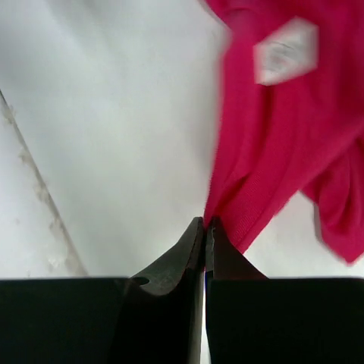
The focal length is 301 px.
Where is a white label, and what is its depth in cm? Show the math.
Pixel: (285, 52)
Edges: (254, 53), (316, 49)
Size in pixels = sqrt((316 - 254)^2 + (53 - 49)^2) = 62 px
Physical size: about 5.0 cm
Distance = focal length * physical size / size in pixels = 301 * 5.0 / 62 = 24.3 cm
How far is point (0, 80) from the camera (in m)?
0.306
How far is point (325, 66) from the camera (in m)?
0.238
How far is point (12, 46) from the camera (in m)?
0.306
